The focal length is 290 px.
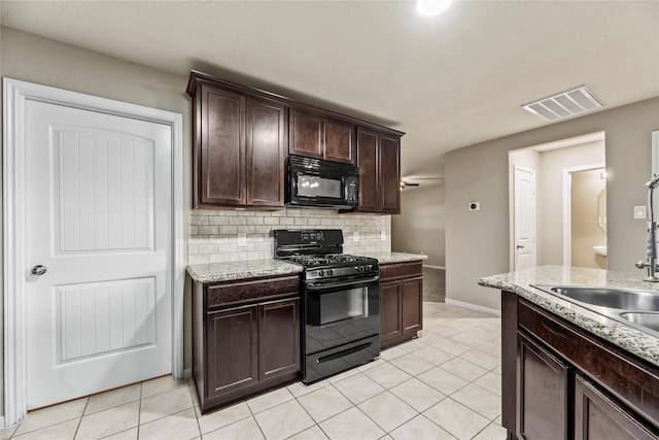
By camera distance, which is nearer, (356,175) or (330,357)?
(330,357)

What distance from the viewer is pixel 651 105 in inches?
107

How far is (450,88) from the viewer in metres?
2.57

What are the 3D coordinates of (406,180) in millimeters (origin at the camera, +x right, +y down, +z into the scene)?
(2081, -1062, 7793)

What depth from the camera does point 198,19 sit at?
171 centimetres

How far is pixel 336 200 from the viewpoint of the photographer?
283 centimetres

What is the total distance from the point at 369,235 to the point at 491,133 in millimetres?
2141

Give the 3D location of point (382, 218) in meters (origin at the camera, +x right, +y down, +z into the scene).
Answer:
(0.68, -0.01, 3.68)

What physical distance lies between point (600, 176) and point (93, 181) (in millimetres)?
6531

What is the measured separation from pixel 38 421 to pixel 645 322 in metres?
3.20

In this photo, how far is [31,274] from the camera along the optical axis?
6.18 feet

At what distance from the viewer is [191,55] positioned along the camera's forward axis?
207 centimetres

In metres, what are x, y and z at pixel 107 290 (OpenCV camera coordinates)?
(-1.64, 0.52, 2.12)

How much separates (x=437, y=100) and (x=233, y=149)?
2010 mm

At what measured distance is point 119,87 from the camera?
213 cm

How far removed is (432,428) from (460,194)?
11.4ft

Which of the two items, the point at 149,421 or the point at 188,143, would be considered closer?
the point at 149,421

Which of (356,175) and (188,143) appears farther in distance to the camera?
(356,175)

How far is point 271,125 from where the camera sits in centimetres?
248

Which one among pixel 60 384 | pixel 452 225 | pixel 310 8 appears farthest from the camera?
pixel 452 225

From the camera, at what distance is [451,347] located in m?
2.93

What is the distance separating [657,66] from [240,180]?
10.9ft

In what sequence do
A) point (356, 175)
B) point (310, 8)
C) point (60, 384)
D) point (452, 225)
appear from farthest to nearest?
point (452, 225)
point (356, 175)
point (60, 384)
point (310, 8)
